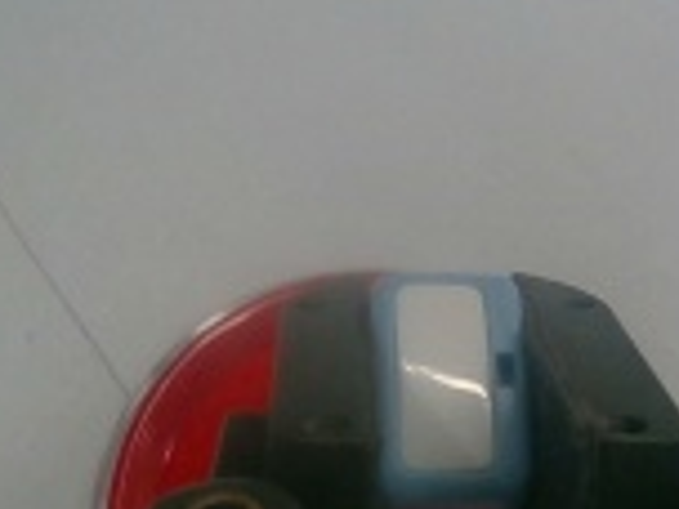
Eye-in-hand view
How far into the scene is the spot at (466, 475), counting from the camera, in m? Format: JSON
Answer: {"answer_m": 0.083}
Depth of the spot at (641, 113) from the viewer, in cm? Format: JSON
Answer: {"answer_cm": 19.4}
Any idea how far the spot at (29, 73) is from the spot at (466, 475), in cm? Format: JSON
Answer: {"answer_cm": 14.6}
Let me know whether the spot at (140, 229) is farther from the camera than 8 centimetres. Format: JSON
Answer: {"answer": true}
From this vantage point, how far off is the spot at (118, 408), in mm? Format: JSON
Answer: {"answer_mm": 157}
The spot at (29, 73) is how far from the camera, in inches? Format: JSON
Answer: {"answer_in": 7.7}
